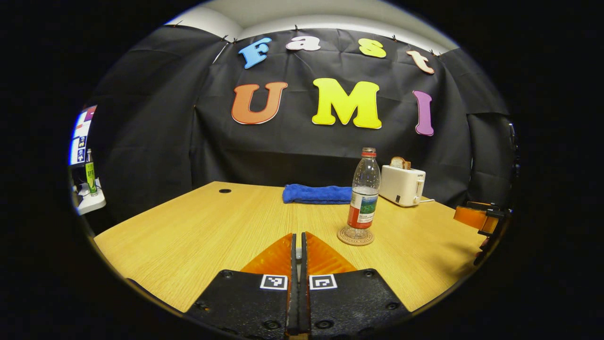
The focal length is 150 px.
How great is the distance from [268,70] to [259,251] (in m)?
1.025

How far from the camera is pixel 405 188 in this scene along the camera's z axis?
468 mm

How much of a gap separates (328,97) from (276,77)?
35.6cm

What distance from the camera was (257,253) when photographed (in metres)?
0.232

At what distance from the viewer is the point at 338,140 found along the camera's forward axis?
2.258 ft

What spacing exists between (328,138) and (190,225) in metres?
0.665

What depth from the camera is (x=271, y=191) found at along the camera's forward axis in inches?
25.84

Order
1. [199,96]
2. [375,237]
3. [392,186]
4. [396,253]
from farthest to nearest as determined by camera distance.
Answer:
[199,96]
[392,186]
[375,237]
[396,253]

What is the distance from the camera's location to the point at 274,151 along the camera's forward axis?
720 millimetres

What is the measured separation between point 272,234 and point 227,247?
109mm

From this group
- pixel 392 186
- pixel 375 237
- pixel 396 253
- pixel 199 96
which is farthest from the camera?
pixel 199 96

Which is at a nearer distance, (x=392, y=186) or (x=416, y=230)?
(x=416, y=230)

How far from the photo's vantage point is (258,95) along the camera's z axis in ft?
2.401

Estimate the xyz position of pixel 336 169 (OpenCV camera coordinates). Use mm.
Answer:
(169, -19, 703)

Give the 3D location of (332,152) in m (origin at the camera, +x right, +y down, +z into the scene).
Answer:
(0.149, -0.109, 0.691)

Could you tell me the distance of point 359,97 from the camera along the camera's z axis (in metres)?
0.645

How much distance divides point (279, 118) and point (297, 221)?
58.1 centimetres

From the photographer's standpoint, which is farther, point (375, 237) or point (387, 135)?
point (387, 135)

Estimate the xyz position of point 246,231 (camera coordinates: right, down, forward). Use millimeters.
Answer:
(-124, 150, 303)

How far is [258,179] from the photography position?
759mm

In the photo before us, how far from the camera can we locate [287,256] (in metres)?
0.107

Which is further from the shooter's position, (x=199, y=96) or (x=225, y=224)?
(x=199, y=96)

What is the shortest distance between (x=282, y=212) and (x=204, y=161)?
666 millimetres
